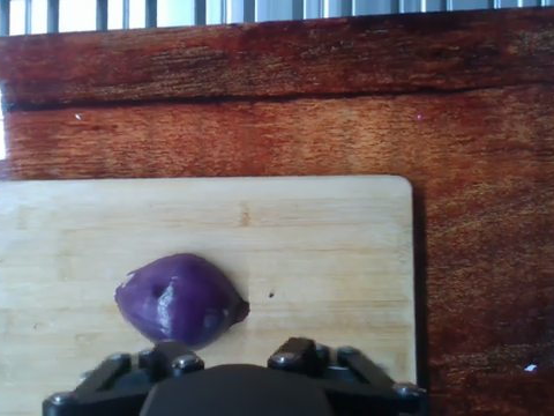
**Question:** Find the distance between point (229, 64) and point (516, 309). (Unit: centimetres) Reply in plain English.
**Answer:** ~30.5 centimetres

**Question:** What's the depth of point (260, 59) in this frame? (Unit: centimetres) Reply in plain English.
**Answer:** Roughly 42.3 centimetres from the viewpoint.

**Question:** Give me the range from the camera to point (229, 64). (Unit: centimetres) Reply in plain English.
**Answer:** Depth: 42.2 centimetres.

